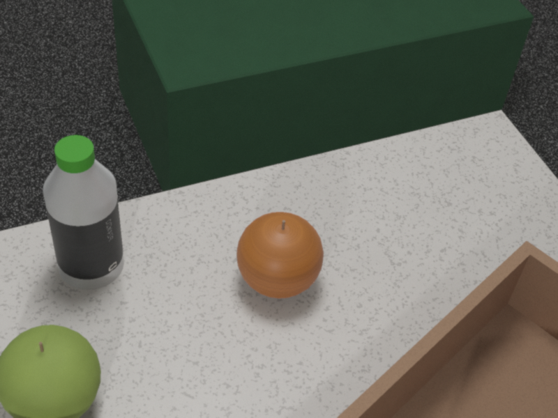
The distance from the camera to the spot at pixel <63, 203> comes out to 70.5 cm.
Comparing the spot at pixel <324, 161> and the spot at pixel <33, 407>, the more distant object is the spot at pixel <324, 161>.
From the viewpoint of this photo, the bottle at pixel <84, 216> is 71.0 cm away.
